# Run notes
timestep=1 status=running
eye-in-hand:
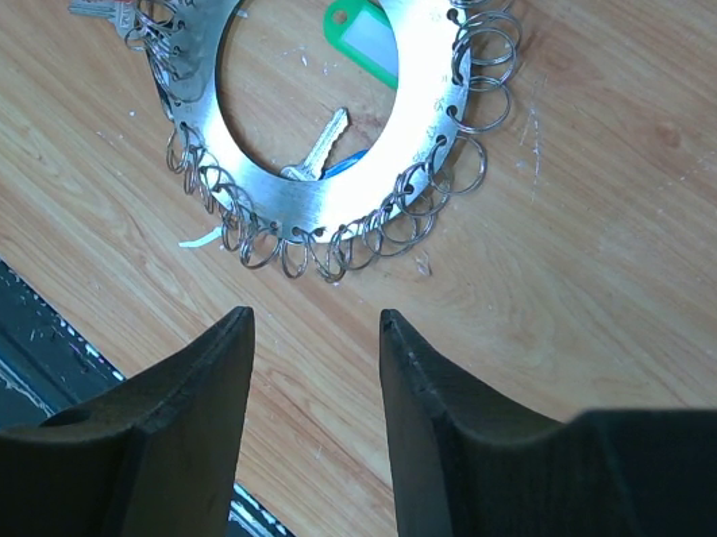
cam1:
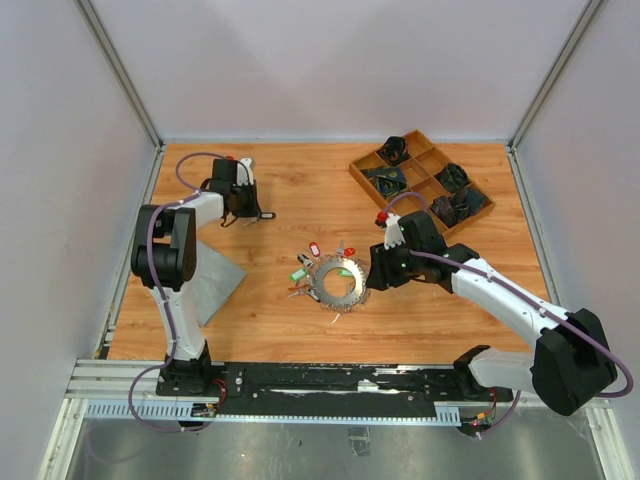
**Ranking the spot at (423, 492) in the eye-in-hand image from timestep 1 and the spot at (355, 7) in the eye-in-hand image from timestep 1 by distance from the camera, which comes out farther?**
the spot at (355, 7) in the eye-in-hand image from timestep 1

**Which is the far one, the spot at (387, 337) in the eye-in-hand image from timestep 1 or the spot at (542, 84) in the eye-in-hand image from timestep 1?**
the spot at (542, 84) in the eye-in-hand image from timestep 1

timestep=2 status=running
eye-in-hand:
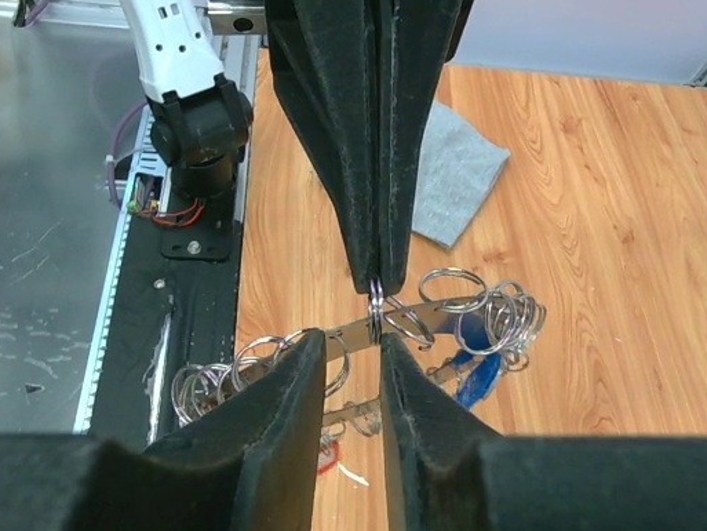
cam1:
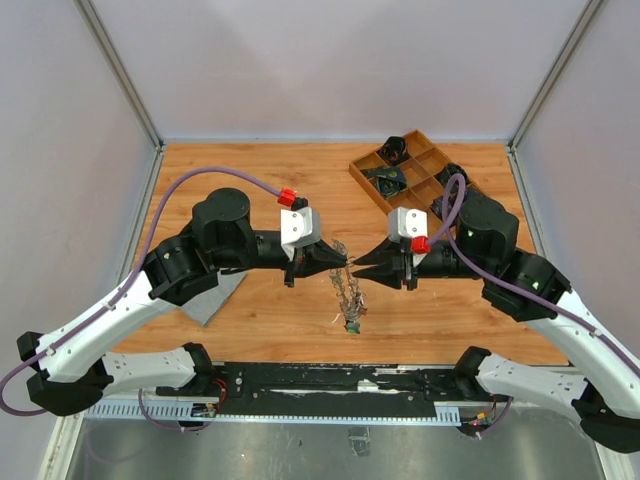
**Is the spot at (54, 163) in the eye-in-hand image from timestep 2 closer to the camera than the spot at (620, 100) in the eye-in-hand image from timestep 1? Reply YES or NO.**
NO

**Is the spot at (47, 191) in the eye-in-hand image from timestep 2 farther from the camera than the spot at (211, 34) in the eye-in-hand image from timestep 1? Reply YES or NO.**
YES

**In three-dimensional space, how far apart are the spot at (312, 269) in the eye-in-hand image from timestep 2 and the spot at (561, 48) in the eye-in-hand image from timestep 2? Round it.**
56 cm

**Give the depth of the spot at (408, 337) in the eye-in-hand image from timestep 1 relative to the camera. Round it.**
12 cm

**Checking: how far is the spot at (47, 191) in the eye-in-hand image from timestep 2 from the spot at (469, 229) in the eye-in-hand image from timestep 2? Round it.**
47 cm

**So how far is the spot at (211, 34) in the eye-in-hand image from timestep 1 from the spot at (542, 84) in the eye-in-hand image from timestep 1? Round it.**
14 cm

